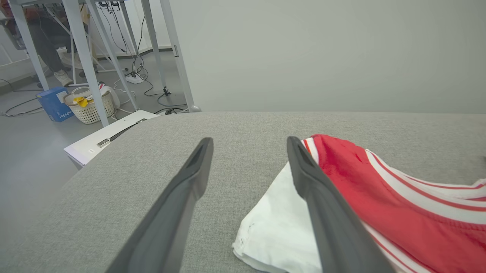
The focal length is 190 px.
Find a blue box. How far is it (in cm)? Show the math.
Location: (53, 107)
Edges: (50, 88), (61, 121)
Span in pixels = √((61 − 50)² + (121 − 88)²) = 35 px
Real span ≈ 19.4 cm
Distance = focal length × real span ÷ span in pixels = 190 × 19.4 ÷ 35 = 105.3 cm
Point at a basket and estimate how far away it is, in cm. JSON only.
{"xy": [89, 106], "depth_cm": 96.2}
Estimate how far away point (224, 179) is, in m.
0.22
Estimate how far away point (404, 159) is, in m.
0.22
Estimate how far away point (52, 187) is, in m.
0.67
